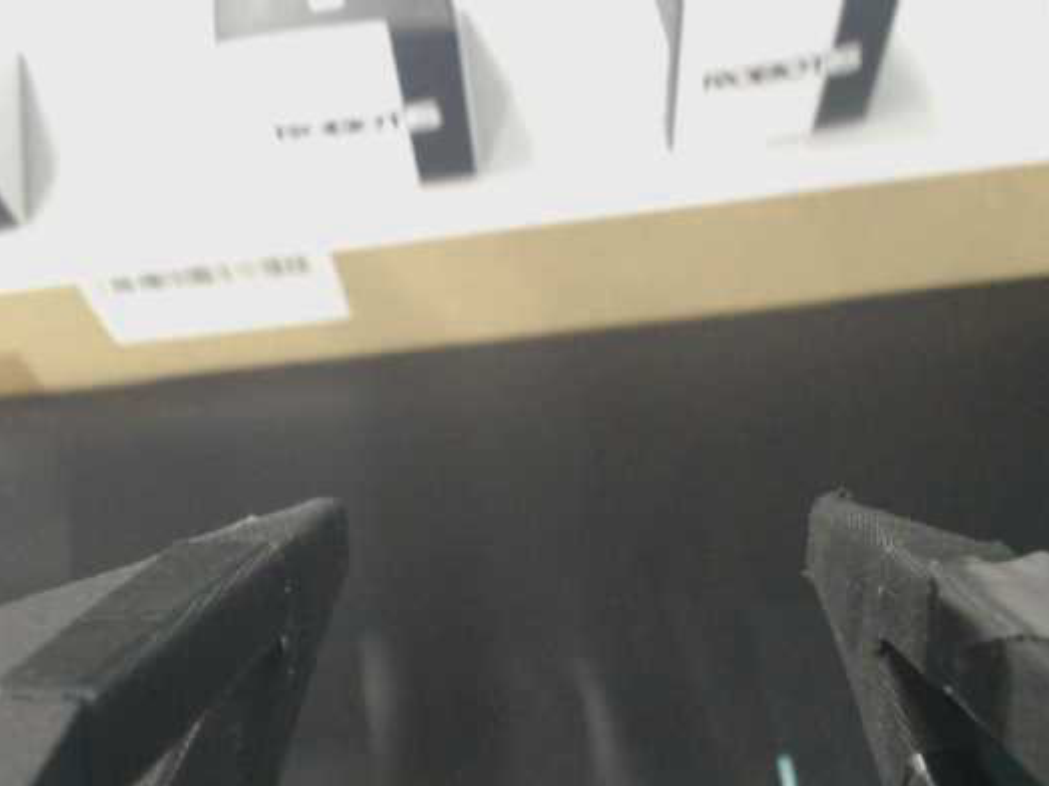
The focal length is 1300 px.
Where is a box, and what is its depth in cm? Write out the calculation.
Pixel: (767, 71)
Endpoints: (672, 74), (877, 74)
Size in the image = 877 - 672 = 205 px
Physical size ≈ 4.7 cm
Distance from the camera = focal length · physical size / size in the image = 1300 · 4.7 / 205 = 29.8 cm
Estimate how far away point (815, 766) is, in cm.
36.0
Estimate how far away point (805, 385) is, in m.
0.41
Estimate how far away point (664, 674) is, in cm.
37.0
